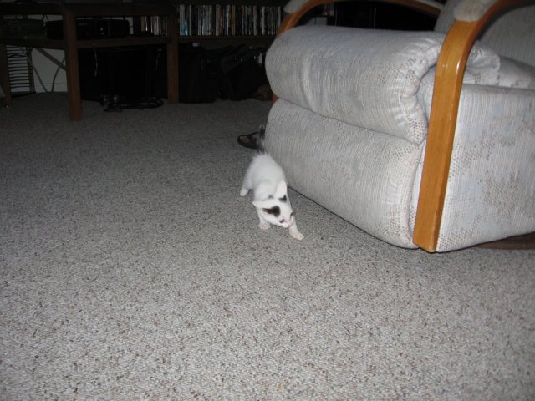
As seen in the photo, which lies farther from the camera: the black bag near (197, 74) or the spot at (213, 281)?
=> The black bag near (197, 74)
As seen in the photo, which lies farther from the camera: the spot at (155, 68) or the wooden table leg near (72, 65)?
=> The spot at (155, 68)
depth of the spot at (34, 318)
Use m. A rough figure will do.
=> 2.2 m
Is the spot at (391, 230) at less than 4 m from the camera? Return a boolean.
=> True
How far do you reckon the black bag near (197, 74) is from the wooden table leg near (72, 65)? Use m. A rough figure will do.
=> 0.7 m
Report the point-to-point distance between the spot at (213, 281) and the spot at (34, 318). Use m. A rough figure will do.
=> 0.5 m
